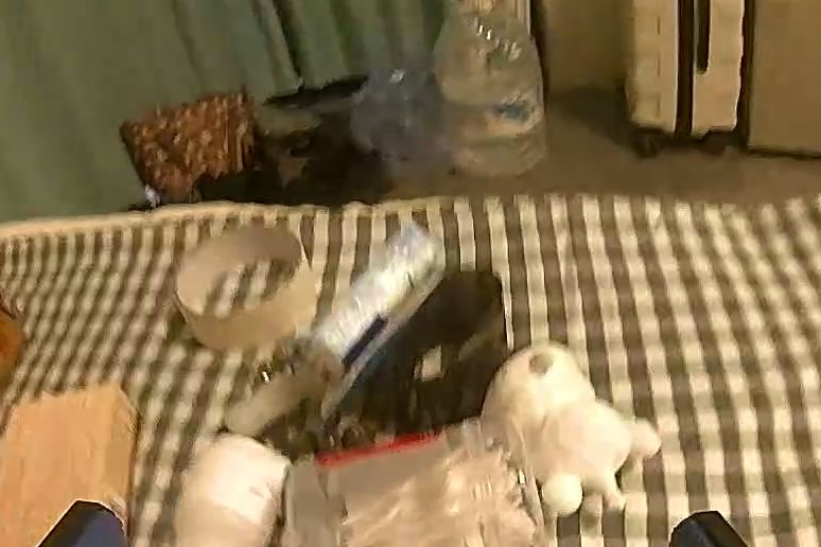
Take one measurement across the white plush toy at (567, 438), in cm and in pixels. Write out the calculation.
Real size: about 6.4 cm
Edge pixels: (496, 375), (618, 484)
Apparent size = sqrt((618 - 496)^2 + (484 - 375)^2) = 164 px
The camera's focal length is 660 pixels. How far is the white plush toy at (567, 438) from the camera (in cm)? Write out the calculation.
Distance from the camera = focal length * real size / apparent size = 660 * 6.4 / 164 = 25.8 cm
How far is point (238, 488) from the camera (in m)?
0.25
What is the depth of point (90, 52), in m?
1.28
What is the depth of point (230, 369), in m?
0.34
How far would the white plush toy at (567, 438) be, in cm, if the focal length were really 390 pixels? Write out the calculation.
Distance from the camera = focal length * real size / apparent size = 390 * 6.4 / 164 = 15.2 cm
